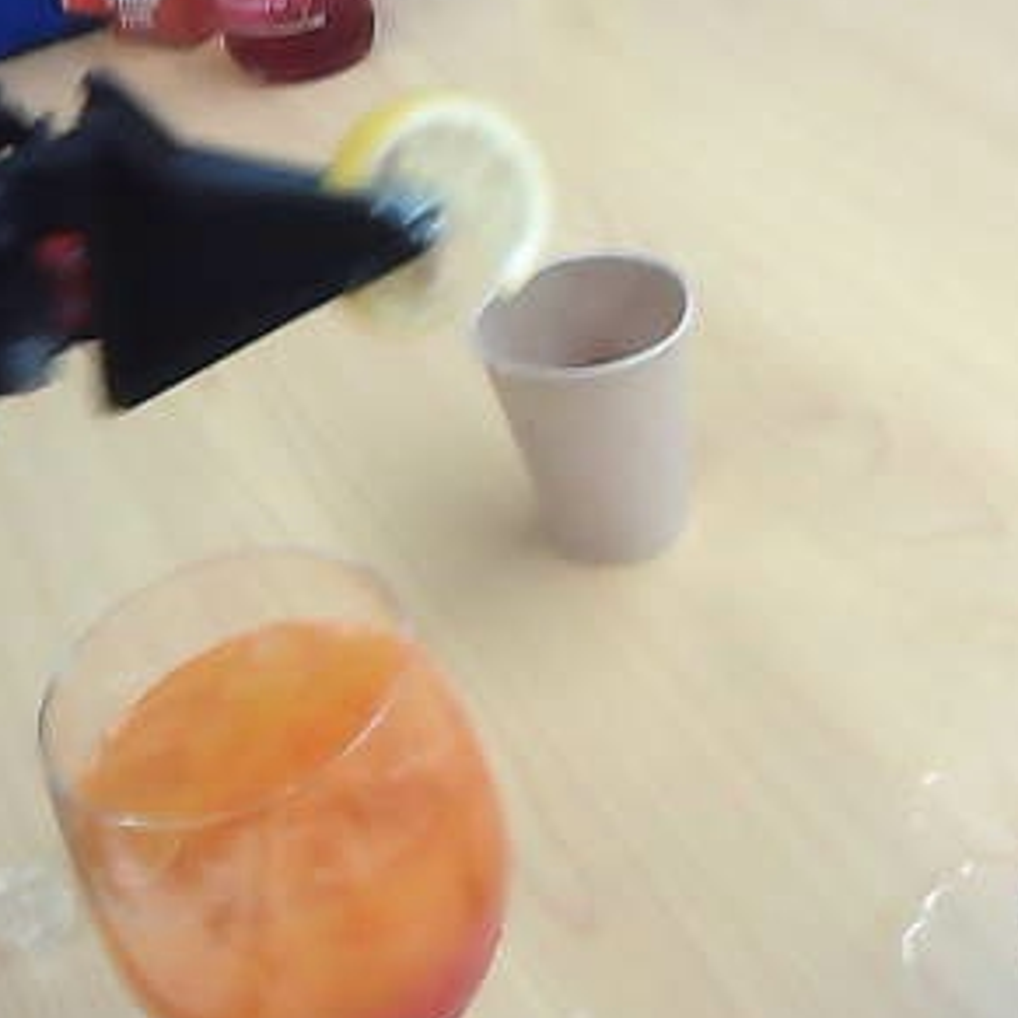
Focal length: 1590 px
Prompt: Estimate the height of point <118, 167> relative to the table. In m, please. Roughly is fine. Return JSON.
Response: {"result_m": 0.24}

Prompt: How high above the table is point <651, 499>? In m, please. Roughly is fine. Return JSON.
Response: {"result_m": 0.03}

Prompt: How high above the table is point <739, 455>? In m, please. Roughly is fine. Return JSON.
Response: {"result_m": 0.00}

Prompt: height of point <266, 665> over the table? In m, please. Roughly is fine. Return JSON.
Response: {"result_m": 0.19}

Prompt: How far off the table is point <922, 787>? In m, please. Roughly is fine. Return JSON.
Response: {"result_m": 0.00}

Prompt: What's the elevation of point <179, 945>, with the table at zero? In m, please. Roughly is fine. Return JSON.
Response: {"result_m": 0.17}

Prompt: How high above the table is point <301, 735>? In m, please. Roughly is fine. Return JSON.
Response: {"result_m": 0.18}

